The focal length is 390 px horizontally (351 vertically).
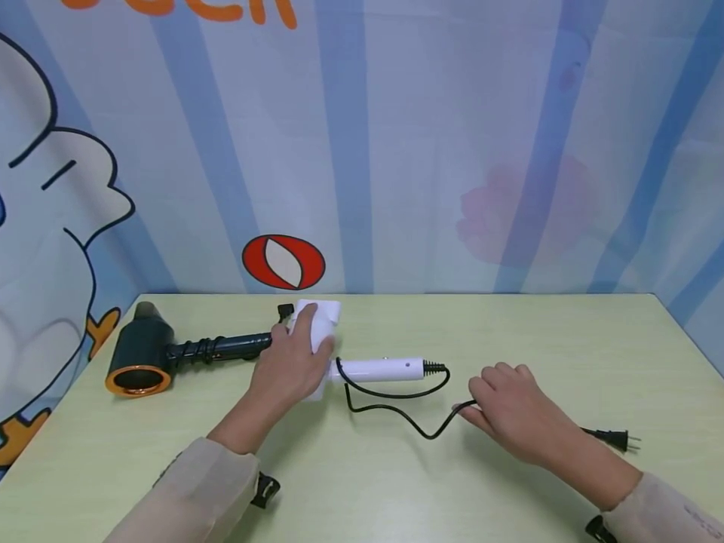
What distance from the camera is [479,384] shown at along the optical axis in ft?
1.490

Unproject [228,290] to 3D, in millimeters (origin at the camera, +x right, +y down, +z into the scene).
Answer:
(-245, 38, 760)

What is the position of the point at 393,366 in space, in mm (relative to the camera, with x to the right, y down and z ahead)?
(42, 137, 509)

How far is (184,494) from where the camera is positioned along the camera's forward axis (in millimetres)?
364

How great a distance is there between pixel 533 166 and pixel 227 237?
0.500 m

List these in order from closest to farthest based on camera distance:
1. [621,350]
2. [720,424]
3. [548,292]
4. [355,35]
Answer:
1. [355,35]
2. [720,424]
3. [621,350]
4. [548,292]

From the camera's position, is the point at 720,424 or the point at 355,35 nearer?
the point at 355,35

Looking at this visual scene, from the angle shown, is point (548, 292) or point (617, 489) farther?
point (548, 292)

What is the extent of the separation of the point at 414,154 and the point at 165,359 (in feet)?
1.610

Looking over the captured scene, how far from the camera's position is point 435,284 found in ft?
2.446

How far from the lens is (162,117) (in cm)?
54.2

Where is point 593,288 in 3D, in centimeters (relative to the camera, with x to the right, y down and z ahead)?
(45.7, 3.6, 72.3)

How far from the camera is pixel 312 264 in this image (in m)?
0.706

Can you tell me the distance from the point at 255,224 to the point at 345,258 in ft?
0.526

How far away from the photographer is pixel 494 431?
1.365ft

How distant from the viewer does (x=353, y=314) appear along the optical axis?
2.321 ft

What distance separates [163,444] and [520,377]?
448 mm

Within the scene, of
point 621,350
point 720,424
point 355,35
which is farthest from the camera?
point 621,350

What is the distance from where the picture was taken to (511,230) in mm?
633

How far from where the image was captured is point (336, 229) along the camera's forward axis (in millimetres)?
653

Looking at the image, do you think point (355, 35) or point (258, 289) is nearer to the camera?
point (355, 35)

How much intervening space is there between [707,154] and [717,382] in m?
0.388

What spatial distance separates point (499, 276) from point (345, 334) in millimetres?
310
